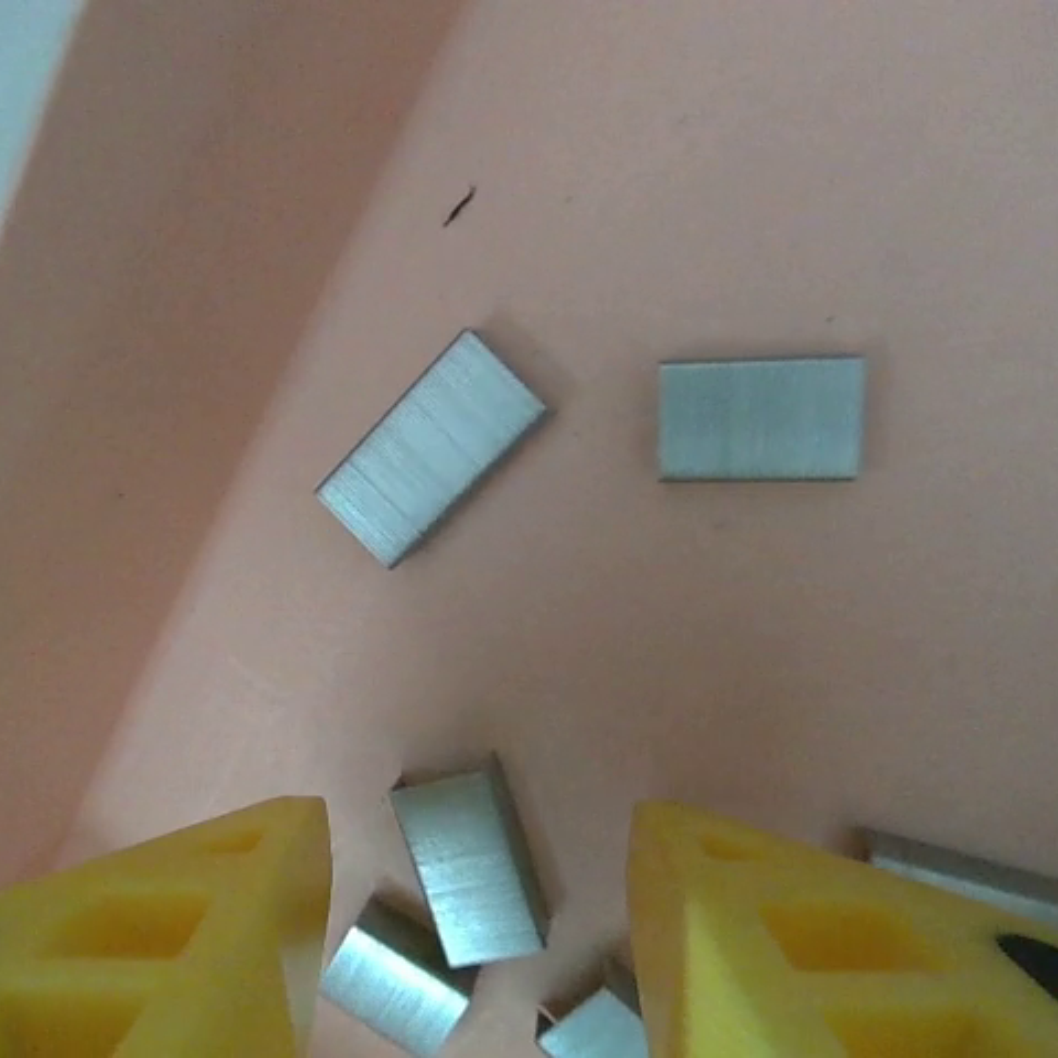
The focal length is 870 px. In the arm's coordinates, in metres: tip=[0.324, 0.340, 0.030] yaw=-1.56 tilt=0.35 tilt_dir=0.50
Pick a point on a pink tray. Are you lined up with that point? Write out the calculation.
Pink tray: pixel (186, 375)
Going straight down, the gripper lands at: (489, 808)
Gap right in the picture ≈ -0.028 m
Gap up in the picture ≈ 0.049 m
Picture right, in the arm's axes = (cos(yaw), sin(yaw)) = (cos(-1.56), sin(-1.56)) = (0.011, -1.000)
Picture up, in the arm's axes = (-sin(yaw), cos(yaw)) = (1.000, 0.011)
Move = gap right × picture right + gap up × picture up = -0.028 × (0.011, -1.000) + 0.049 × (1.000, 0.011) = (0.049, 0.029) m
Target = tip + move = (0.324, 0.340) + (0.049, 0.029) = (0.373, 0.369) m
Length of the move = √(0.049² + 0.029²) = 0.057 m
Lined up (within 0.02 m)? 0.057 ≥ 0.02, so no
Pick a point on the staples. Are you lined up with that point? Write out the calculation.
Staples: pixel (455, 849)
Going straight down, the gripper lands at: (489, 808)
Gap right in the picture ≈ -0.005 m
Gap up in the picture ≈ -0.006 m
Picture right, in the arm's axes = (cos(yaw), sin(yaw)) = (cos(-1.56), sin(-1.56)) = (0.011, -1.000)
Picture up, in the arm's axes = (-sin(yaw), cos(yaw)) = (1.000, 0.011)
Move = gap right × picture right + gap up × picture up = -0.005 × (0.011, -1.000) + (-0.006) × (1.000, 0.011) = (-0.006, 0.005) m
Target = tip + move = (0.324, 0.340) + (-0.006, 0.005) = (0.318, 0.345) m
Length of the move = √((-0.006)² + 0.005²) = 0.008 m
Lined up (within 0.02 m)? 0.008 < 0.02, so yes
